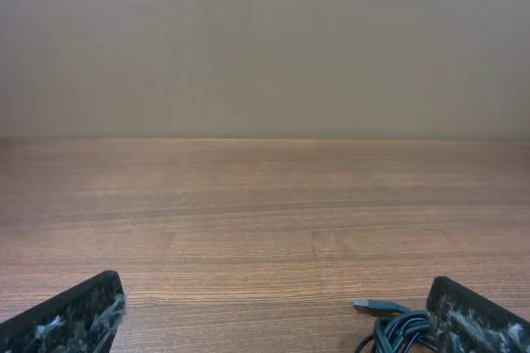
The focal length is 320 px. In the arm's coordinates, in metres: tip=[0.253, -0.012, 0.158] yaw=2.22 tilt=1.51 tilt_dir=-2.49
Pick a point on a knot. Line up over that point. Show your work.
Knot: pixel (397, 328)
Where the gripper would land: below the picture
Offset right in the picture ≈ 0.101 m
Offset up in the picture ≈ 0.100 m
Picture right, in the arm's axes = (cos(yaw), sin(yaw)) = (cos(2.22), sin(2.22)) = (-0.605, 0.797)
Picture up, in the arm's axes = (-sin(yaw), cos(yaw)) = (-0.797, -0.605)
Move = offset right × picture right + offset up × picture up = 0.101 × (-0.605, 0.797) + 0.100 × (-0.797, -0.605) = (-0.141, 0.020) m
New position = tip + move = (0.253, -0.012) + (-0.141, 0.020) = (0.112, 0.008) m
Length of the move = √((-0.141)² + 0.020²) = 0.142 m
Lined up before moving (within 0.02 m)? 0.142 ≥ 0.02, so no
